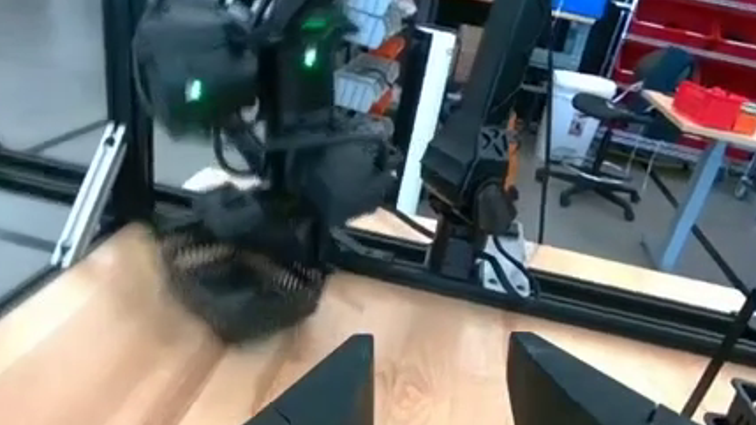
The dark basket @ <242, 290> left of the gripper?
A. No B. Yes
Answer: B
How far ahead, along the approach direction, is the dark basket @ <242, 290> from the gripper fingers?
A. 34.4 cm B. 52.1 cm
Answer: A
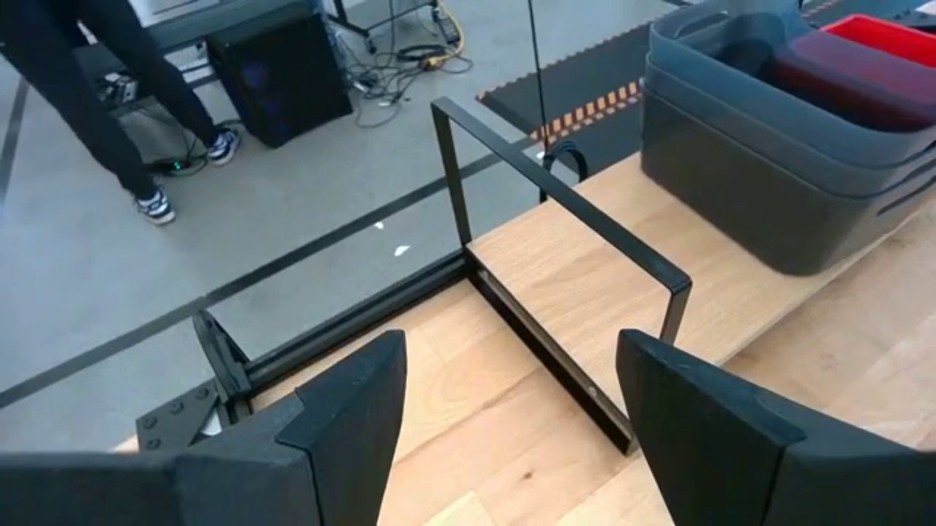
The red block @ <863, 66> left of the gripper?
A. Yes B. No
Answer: B
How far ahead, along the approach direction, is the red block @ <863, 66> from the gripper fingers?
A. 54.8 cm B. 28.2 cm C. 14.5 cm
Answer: B
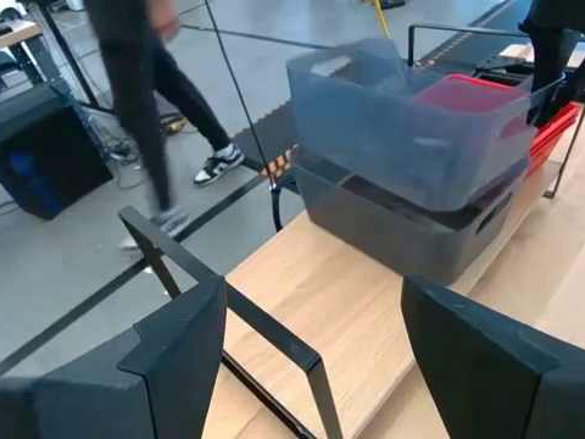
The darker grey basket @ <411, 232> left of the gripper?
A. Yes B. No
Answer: B
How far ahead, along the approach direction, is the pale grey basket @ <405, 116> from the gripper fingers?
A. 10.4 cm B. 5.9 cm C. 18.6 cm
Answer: C
